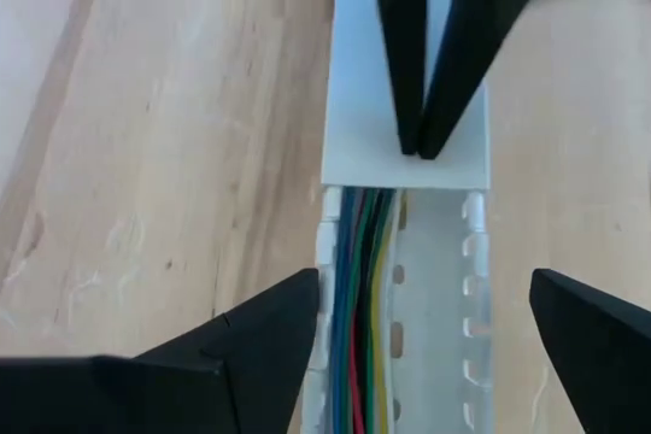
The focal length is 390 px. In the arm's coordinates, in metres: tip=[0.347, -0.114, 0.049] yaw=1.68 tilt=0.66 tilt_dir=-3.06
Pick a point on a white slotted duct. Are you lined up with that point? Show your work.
White slotted duct: pixel (445, 300)
Where the gripper would land if it went straight down: (405, 306)
Offset right in the picture ≈ 0.015 m
Offset up in the picture ≈ 0.002 m
Picture right, in the arm's axes = (cos(yaw), sin(yaw)) = (cos(1.68), sin(1.68)) = (-0.109, 0.994)
Picture up, in the arm's axes = (-sin(yaw), cos(yaw)) = (-0.994, -0.109)
Move = offset right × picture right + offset up × picture up = 0.015 × (-0.109, 0.994) + 0.002 × (-0.994, -0.109) = (-0.004, 0.015) m
Target = tip + move = (0.347, -0.114) + (-0.004, 0.015) = (0.343, -0.099) m
Length of the move = √((-0.004)² + 0.015²) = 0.016 m
Lined up (within 0.02 m)? 0.016 < 0.02, so yes
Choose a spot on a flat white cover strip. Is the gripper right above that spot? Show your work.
Flat white cover strip: pixel (361, 130)
Where the gripper would land if it went straight down: (405, 306)
Offset right in the picture ≈ -0.017 m
Offset up in the picture ≈ 0.053 m
Picture right, in the arm's axes = (cos(yaw), sin(yaw)) = (cos(1.68), sin(1.68)) = (-0.109, 0.994)
Picture up, in the arm's axes = (-sin(yaw), cos(yaw)) = (-0.994, -0.109)
Move = offset right × picture right + offset up × picture up = -0.017 × (-0.109, 0.994) + 0.053 × (-0.994, -0.109) = (-0.051, -0.023) m
Target = tip + move = (0.347, -0.114) + (-0.051, -0.023) = (0.296, -0.137) m
Length of the move = √((-0.051)² + (-0.023)²) = 0.056 m
Lined up (within 0.02 m)? 0.056 ≥ 0.02, so no
